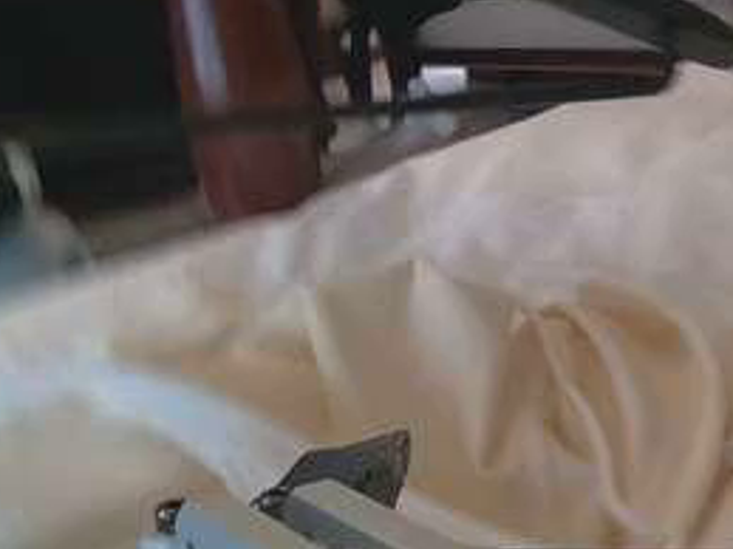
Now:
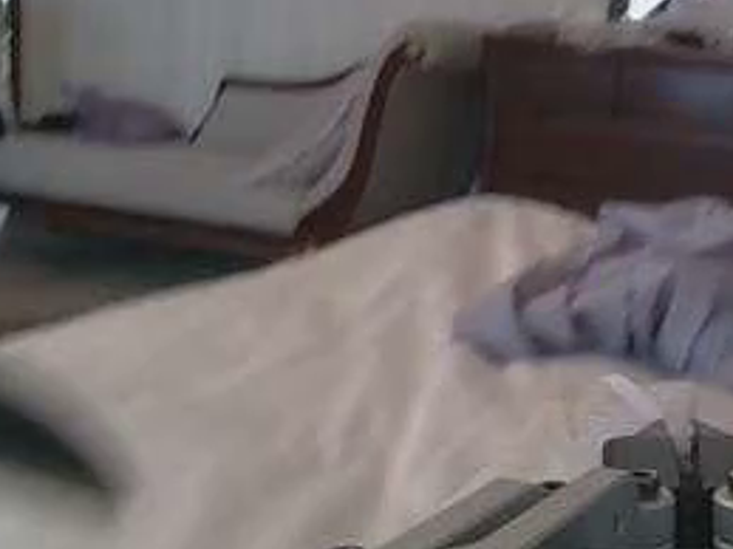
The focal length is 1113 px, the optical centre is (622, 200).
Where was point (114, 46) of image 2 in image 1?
out of view
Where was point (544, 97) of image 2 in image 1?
out of view
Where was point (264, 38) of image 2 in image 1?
out of view
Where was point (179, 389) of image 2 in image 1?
out of view
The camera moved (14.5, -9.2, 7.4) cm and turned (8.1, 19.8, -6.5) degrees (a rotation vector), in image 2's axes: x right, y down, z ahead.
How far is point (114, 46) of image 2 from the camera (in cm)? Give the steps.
In image 1: out of view, so can't triangulate
Estimated depth ≈ 413.6 cm
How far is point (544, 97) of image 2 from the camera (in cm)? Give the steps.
In image 1: out of view, so can't triangulate
Estimated depth ≈ 314.3 cm
